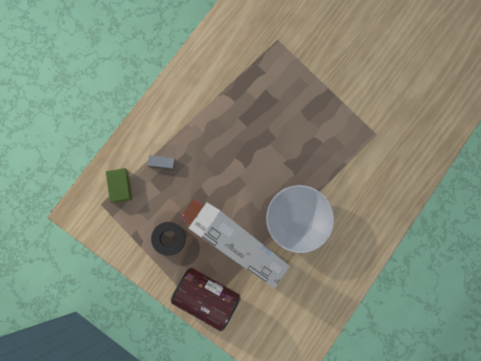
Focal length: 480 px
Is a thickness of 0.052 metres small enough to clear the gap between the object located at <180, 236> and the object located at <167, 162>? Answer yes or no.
yes
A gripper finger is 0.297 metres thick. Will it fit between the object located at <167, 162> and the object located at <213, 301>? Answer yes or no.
no
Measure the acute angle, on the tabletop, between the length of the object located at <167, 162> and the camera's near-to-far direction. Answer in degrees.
88
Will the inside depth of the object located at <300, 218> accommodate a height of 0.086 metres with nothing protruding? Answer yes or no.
no
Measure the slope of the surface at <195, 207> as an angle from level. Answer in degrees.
0
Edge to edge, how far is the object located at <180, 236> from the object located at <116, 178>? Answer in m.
0.074
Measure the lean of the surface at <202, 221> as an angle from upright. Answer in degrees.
46
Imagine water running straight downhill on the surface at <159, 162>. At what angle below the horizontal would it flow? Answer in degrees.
0
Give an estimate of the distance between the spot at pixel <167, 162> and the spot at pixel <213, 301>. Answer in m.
0.282
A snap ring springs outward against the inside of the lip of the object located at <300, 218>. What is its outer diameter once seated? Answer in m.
0.121
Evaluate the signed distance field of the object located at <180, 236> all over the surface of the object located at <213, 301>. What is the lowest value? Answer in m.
0.039
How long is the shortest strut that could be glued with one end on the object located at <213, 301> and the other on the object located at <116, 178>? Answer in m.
0.175
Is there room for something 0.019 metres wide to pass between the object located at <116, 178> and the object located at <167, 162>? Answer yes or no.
yes
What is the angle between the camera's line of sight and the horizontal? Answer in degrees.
81
